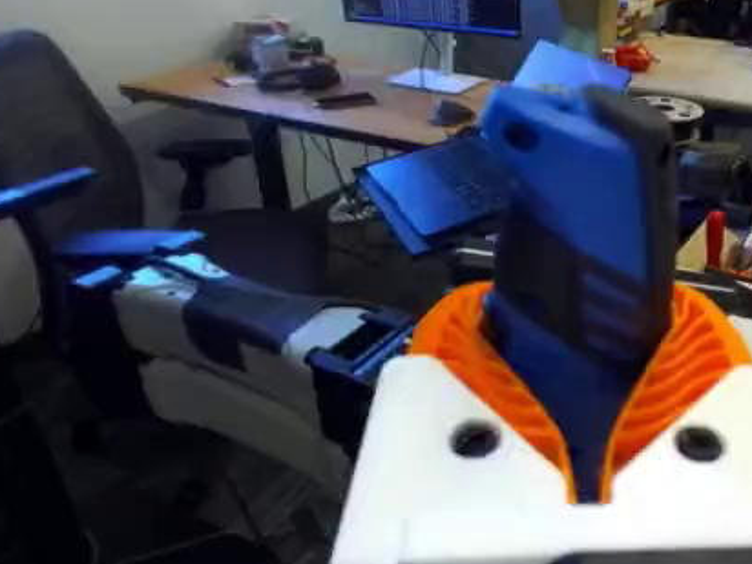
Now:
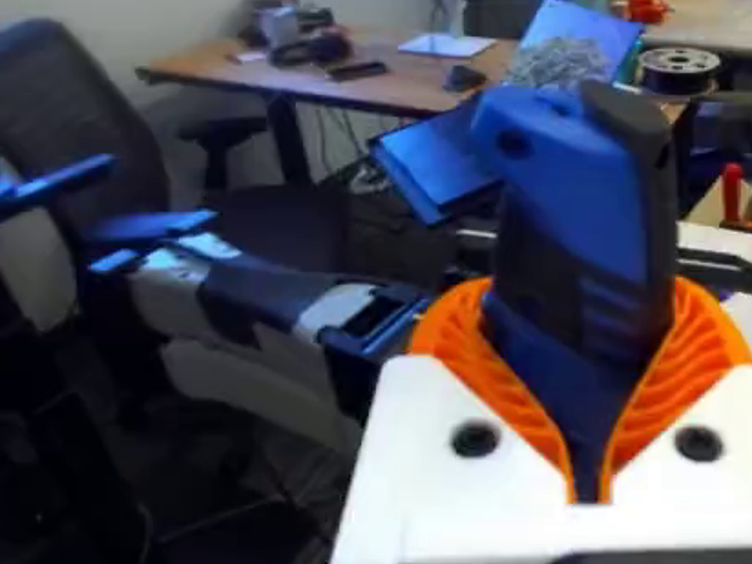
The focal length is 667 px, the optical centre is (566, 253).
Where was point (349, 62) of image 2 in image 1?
[337, 92]
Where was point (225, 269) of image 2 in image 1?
[213, 289]
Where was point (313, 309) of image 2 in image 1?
[302, 331]
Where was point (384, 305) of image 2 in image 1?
[374, 329]
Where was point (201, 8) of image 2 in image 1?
[192, 30]
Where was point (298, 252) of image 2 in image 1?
[273, 278]
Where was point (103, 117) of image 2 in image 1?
[83, 132]
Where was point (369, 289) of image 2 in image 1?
[359, 313]
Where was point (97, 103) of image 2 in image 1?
[78, 117]
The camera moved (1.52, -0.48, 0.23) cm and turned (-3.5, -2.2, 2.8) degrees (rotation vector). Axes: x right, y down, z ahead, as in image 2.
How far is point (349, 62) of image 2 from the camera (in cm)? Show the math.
Match in image 1: (337, 92)
Lens distortion: small
Without the rotation = (337, 92) rotated by (3.5, 2.2, -2.8) degrees = (353, 61)
Parallax in x = 353 - 349 = 4 px, too small to triangulate
Estimated depth ≈ 212.5 cm
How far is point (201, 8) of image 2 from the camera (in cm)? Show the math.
Match in image 1: (192, 30)
Lens distortion: small
Without the rotation = (192, 30) rotated by (3.5, 2.2, -2.8) degrees = (206, 7)
Parallax in x = 206 - 201 = 5 px, too small to triangulate
Estimated depth ≈ 244.5 cm
